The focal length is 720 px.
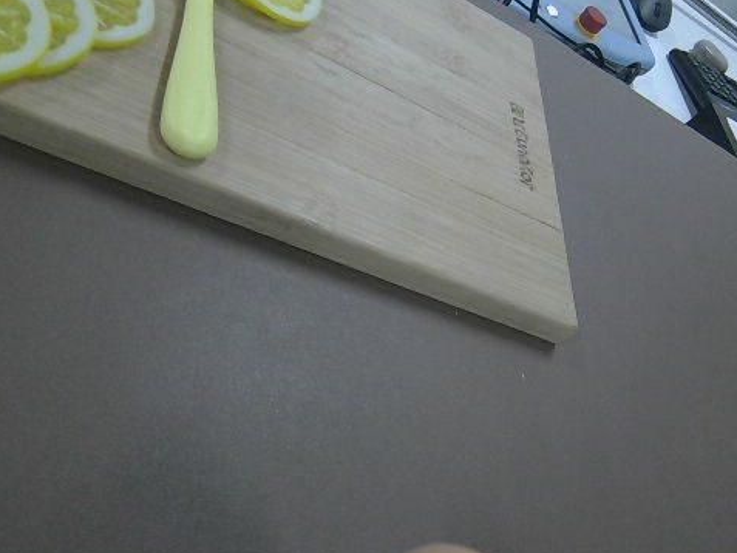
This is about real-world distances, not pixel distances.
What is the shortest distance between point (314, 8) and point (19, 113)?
0.542 feet

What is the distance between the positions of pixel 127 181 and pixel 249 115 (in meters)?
0.062

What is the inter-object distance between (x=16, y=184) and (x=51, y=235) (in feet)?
0.074

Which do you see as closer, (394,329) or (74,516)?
(74,516)

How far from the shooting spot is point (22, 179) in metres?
0.256

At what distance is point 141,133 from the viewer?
0.273 meters

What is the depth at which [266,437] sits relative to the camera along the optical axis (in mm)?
252

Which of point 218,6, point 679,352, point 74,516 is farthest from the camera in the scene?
point 679,352

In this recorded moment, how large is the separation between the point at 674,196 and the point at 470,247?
0.257m

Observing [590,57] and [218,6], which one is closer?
[218,6]

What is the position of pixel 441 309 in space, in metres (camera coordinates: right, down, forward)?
(0.034, 0.015, 0.332)

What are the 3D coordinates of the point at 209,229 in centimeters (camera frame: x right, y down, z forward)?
(-6.3, -1.9, 28.7)

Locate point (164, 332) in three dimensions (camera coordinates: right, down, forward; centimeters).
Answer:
(-7.1, 2.0, 25.3)

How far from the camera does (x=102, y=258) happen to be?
25.7 centimetres

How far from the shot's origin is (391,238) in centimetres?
31.5

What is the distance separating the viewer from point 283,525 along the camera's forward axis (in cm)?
23.9

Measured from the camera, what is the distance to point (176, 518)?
0.222 m

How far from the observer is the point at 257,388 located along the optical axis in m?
0.261

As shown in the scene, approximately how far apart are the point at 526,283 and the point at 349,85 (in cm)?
13.0

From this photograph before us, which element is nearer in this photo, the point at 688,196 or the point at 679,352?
the point at 679,352

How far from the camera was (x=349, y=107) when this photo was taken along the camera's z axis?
0.348 meters

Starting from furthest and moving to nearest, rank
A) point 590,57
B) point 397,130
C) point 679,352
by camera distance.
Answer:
point 590,57 > point 679,352 > point 397,130

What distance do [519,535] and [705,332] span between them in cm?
22.9
